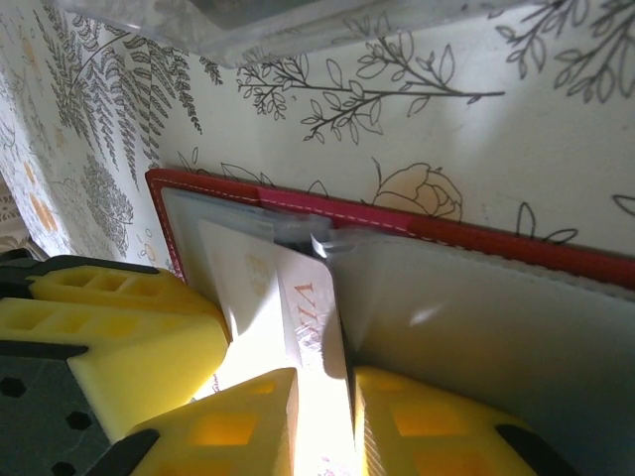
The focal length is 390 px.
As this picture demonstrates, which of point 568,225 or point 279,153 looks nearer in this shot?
point 568,225

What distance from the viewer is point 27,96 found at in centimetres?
23.1

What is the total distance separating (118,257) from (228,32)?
18.3cm

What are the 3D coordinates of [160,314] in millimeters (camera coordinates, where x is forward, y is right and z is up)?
(115, -48, -23)

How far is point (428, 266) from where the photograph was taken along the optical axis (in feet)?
0.23

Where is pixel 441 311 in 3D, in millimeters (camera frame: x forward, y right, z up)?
(72, 22, -14)

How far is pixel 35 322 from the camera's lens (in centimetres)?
10.6

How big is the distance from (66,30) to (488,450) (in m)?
0.19

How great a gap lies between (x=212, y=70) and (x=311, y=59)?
0.112 feet

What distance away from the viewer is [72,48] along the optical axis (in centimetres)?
15.2

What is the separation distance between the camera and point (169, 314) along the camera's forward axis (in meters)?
0.12

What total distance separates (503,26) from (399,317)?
0.05 m

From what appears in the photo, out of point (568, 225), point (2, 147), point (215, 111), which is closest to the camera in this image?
point (568, 225)

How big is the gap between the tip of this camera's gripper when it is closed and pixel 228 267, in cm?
4.3

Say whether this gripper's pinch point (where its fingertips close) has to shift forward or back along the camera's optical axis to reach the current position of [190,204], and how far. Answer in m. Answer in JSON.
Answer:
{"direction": "forward", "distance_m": 0.023}

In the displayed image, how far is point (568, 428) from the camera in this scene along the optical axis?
0.210ft

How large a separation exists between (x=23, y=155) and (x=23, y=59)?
0.14 metres

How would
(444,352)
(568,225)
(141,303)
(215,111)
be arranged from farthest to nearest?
(141,303) > (215,111) > (444,352) > (568,225)

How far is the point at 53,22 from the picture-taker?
0.511 feet

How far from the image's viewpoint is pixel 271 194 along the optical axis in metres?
0.10

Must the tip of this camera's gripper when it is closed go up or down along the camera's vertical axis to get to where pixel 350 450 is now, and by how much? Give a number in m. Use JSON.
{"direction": "down", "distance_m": 0.021}

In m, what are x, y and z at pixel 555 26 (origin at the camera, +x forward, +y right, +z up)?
(0.046, 0.028, 0.025)

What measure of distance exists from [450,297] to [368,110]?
0.04 m

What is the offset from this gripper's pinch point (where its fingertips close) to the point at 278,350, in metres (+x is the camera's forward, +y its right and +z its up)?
(0.017, -0.013, 0.003)

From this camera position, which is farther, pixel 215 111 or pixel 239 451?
pixel 215 111

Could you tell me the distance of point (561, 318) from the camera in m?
0.06

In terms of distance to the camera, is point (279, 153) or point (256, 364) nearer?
point (279, 153)
